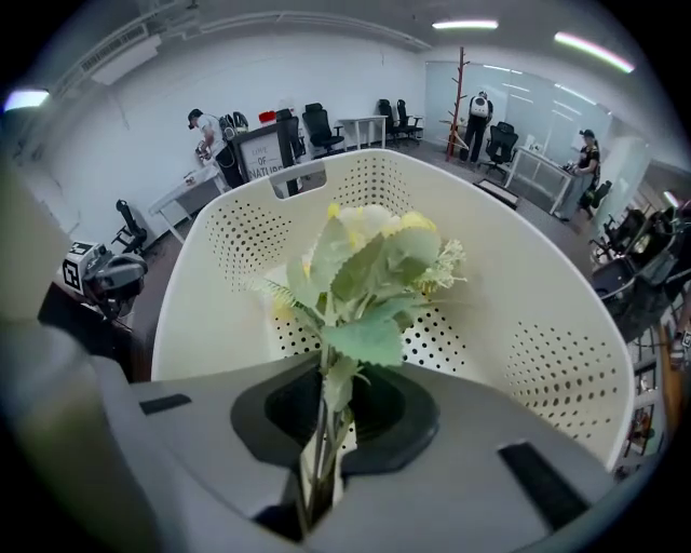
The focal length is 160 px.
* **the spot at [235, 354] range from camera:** 0.124 meters
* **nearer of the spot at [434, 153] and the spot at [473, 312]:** the spot at [473, 312]
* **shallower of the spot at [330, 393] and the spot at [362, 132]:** the spot at [330, 393]
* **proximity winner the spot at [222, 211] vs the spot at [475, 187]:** the spot at [475, 187]
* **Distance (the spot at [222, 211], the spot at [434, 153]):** 4.496 meters
